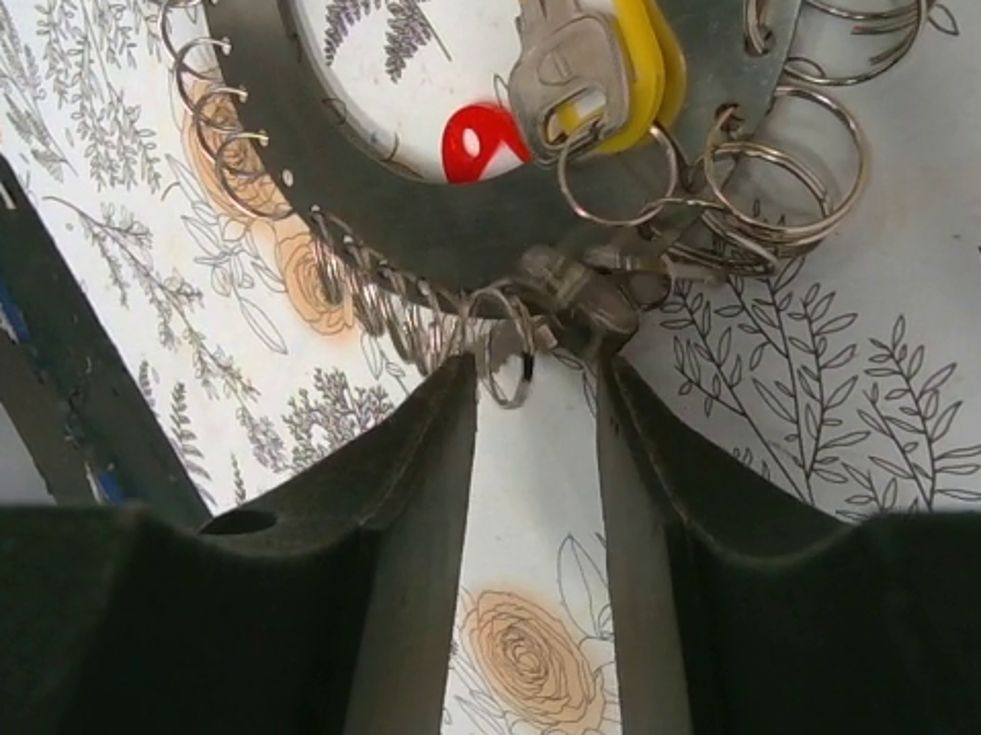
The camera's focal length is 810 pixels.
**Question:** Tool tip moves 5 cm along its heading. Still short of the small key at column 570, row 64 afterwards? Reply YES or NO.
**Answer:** NO

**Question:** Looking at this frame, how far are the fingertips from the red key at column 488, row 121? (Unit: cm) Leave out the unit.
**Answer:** 4.7

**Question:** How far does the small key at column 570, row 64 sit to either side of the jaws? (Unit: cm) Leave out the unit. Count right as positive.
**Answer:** +0.6

